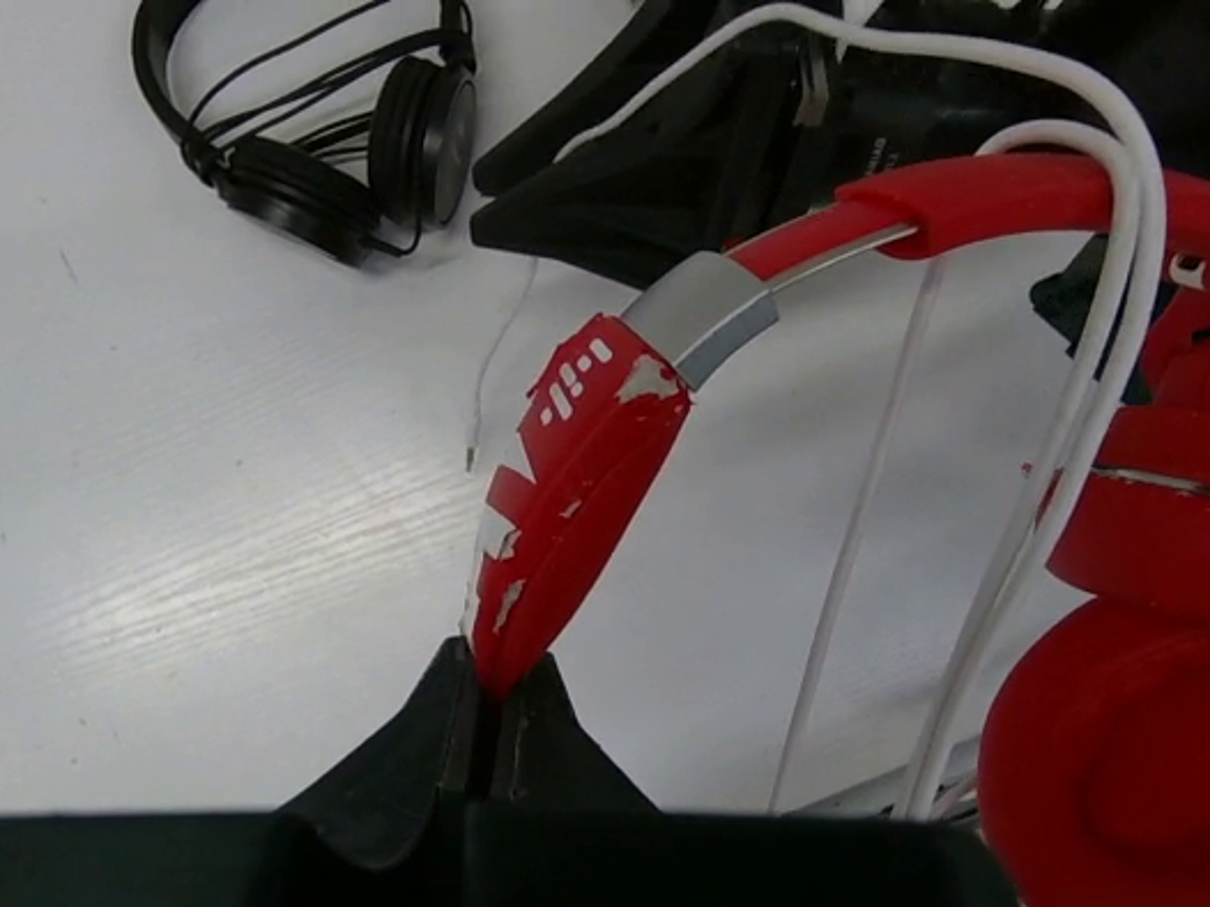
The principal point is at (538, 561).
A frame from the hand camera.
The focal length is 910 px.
In cm, what is the displacement from the camera's optical center to the black headset? Use the axes x right, y down, z forward.
[-5.0, -17.7, 37.1]
Determine the 3D coordinates of the earcup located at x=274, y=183 in the camera frame, defined as x right, y down, z forward, and express them in cm.
[-10.8, -15.4, 36.7]
What would the coordinates of the bright red over-ear headphones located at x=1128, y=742 be in the camera's reference frame (x right, y down, z forward), in cm?
[11.4, 3.5, 17.4]
